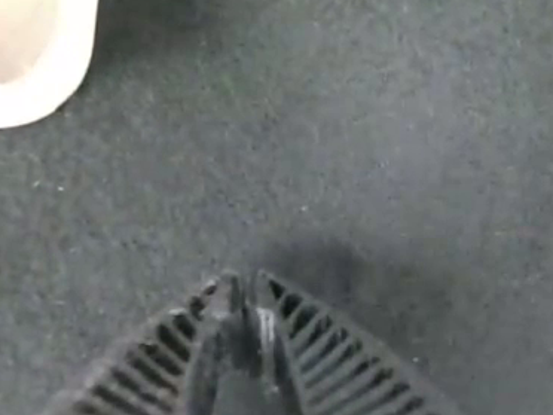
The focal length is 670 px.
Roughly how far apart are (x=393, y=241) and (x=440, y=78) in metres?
0.040

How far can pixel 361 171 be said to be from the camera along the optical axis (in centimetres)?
15.1

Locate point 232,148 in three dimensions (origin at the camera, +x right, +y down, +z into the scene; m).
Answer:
(-0.009, -0.013, 0.147)

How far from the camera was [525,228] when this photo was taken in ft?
0.512

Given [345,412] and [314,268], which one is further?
[314,268]

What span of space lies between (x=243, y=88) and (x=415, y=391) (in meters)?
0.080

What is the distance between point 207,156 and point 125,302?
35 millimetres

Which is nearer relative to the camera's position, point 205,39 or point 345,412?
point 345,412

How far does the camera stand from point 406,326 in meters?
0.149

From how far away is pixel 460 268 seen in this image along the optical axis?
152 millimetres

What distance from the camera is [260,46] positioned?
15.0 centimetres

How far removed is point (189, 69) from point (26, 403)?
7.6 centimetres

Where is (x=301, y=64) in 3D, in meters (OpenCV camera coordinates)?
(0.006, -0.032, 0.151)

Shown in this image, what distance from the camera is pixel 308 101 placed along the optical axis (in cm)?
15.0

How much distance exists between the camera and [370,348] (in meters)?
0.105

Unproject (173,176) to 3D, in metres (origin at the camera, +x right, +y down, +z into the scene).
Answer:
(-0.022, -0.007, 0.144)

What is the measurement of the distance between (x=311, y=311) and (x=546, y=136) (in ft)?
0.262

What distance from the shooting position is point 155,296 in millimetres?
141

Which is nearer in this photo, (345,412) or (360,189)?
(345,412)

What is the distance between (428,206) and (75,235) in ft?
0.254

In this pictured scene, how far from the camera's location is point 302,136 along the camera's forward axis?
14.9 centimetres
